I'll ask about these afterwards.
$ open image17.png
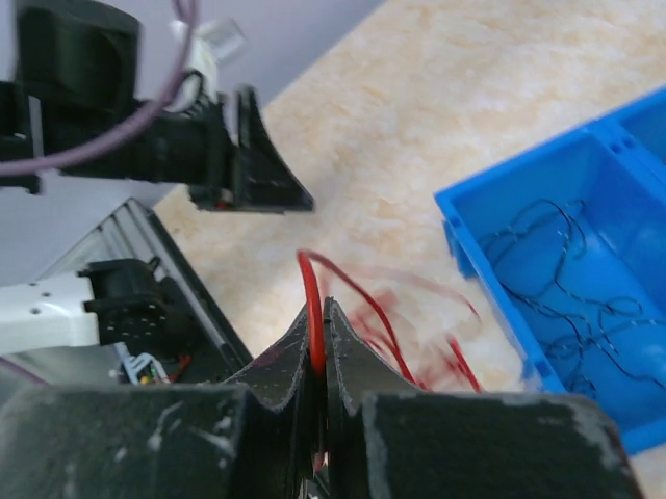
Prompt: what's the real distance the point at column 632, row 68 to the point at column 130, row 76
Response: Roughly 553 mm

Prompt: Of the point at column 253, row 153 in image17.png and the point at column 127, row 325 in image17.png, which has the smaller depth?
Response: The point at column 253, row 153 in image17.png

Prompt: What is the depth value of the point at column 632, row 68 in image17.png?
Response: Roughly 487 mm

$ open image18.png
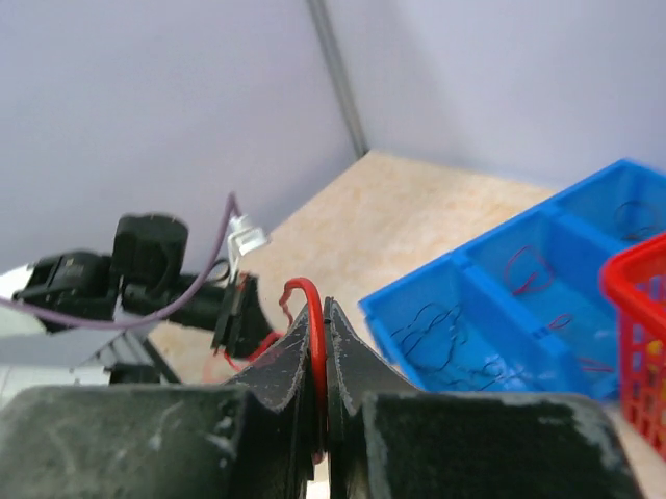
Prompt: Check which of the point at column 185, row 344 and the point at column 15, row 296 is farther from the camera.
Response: The point at column 185, row 344

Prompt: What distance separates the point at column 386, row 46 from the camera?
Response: Roughly 845 mm

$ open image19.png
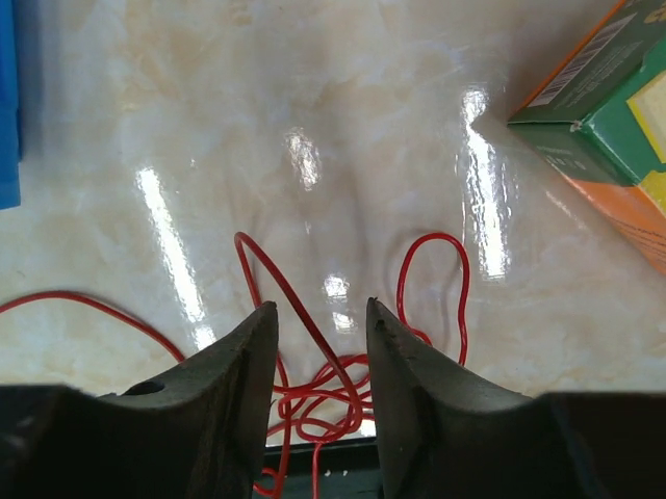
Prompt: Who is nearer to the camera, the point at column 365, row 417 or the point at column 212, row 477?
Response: The point at column 212, row 477

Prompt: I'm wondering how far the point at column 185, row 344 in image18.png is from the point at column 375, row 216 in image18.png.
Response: Roughly 458 mm

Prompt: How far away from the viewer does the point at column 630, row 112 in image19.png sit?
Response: Roughly 103 mm

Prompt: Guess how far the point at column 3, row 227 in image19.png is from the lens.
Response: Roughly 209 mm

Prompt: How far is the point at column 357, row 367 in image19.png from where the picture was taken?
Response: Roughly 209 mm

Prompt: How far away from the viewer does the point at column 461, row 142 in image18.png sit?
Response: Roughly 871 mm

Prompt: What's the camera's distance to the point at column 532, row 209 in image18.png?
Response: Roughly 585 mm

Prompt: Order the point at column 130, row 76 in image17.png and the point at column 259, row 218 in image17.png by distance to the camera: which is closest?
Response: The point at column 130, row 76 in image17.png

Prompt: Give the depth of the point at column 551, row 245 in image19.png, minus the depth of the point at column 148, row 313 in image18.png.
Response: -266 mm

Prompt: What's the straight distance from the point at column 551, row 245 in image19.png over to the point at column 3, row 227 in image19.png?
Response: Roughly 270 mm

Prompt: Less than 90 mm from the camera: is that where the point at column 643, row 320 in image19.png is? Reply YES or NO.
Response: NO

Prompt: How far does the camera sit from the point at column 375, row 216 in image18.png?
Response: Roughly 873 mm

